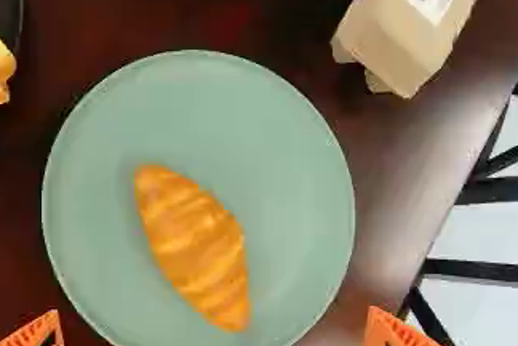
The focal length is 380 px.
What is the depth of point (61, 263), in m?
0.268
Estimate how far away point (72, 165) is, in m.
0.278
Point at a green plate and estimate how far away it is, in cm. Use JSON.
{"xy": [291, 185], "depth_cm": 33.2}
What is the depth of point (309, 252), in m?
0.331
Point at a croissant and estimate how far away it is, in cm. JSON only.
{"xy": [194, 247], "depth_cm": 26.9}
